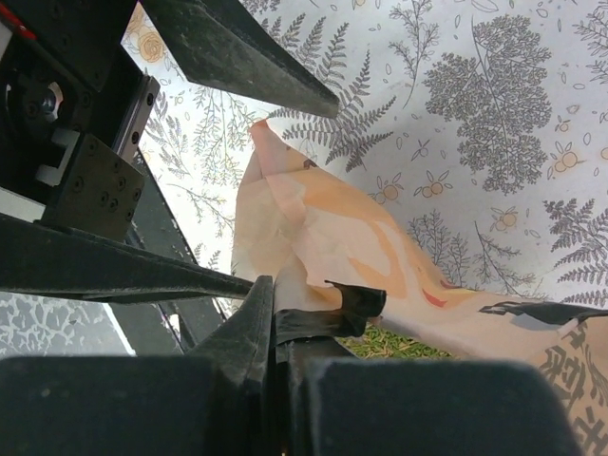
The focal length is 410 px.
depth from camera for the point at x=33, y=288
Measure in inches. 4.3
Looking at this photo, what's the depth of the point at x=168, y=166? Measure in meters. 0.394
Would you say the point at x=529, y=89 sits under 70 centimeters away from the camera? Yes
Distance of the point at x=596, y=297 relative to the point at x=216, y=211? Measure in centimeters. 32.6
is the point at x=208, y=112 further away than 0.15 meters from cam Yes
